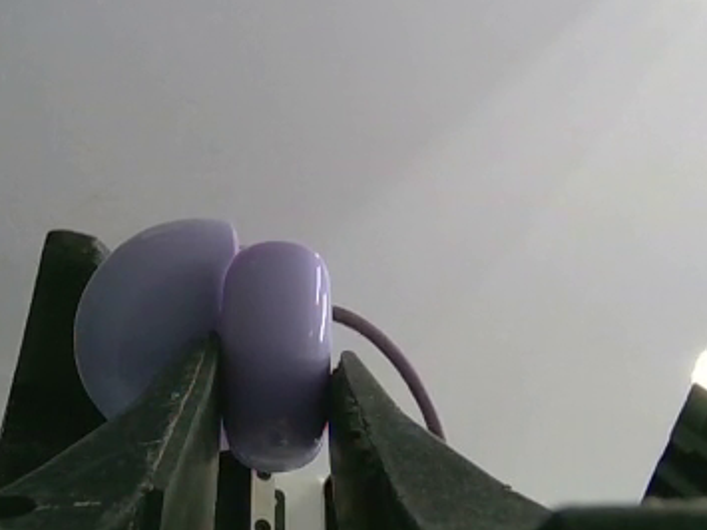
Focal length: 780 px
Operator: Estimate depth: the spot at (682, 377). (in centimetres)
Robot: 99.3 cm
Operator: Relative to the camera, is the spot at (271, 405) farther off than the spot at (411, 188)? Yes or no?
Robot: no
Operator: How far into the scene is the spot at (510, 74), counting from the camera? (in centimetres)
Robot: 81.1 cm
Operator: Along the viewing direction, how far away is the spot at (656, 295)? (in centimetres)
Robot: 94.1 cm
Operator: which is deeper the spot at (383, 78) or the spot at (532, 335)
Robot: the spot at (532, 335)
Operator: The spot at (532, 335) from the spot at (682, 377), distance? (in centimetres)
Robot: 22.3 cm
